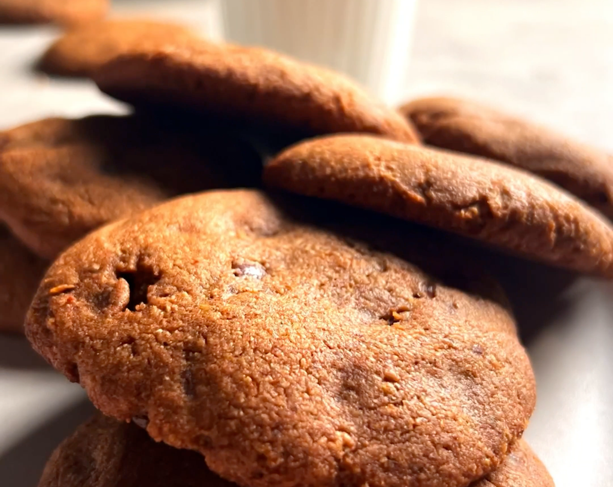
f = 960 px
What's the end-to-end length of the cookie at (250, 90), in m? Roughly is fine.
Approximately 0.06 meters.
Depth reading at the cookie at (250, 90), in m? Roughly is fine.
Approximately 0.19 meters.
